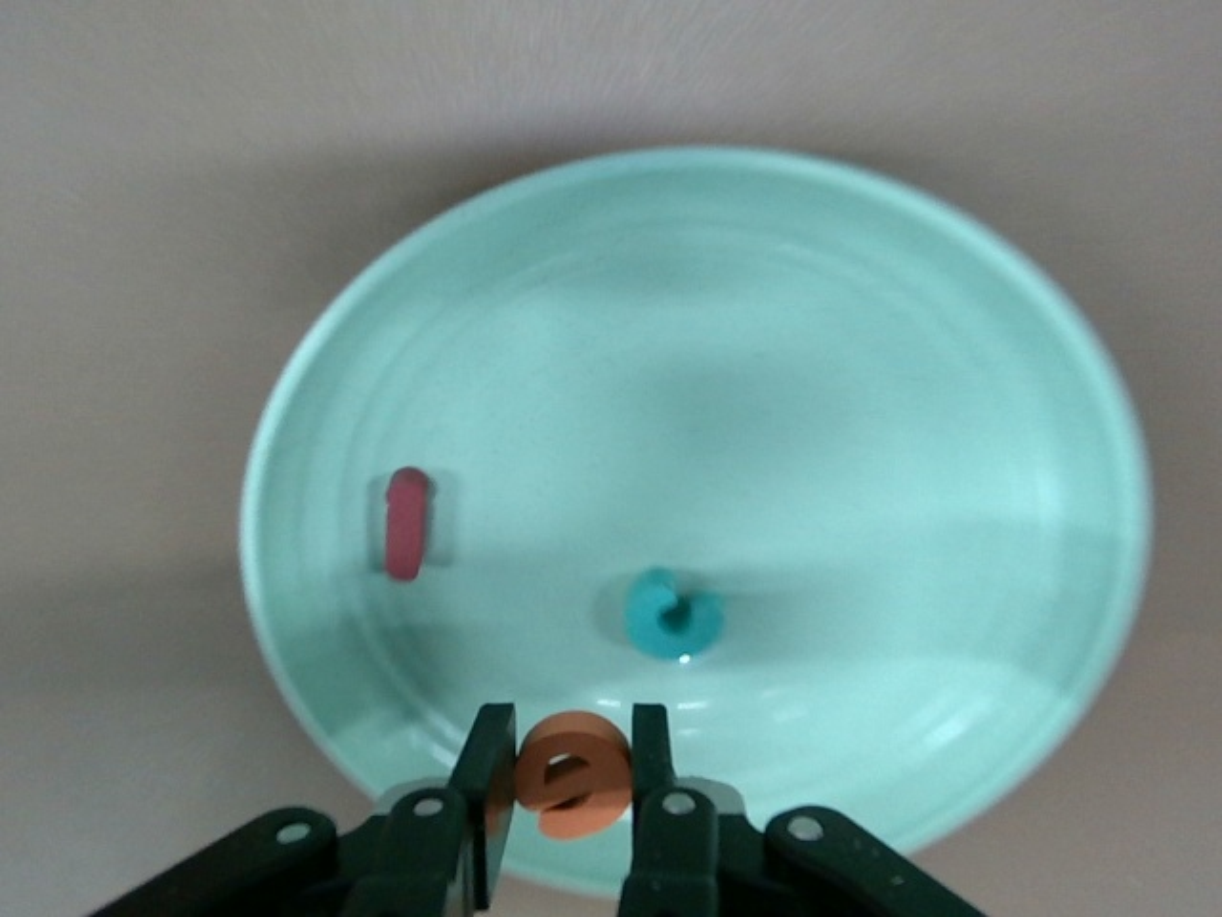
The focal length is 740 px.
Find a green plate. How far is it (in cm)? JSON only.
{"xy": [802, 304], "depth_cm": 15.4}
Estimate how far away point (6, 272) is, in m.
0.160
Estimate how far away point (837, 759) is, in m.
0.204
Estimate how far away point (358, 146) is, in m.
0.148
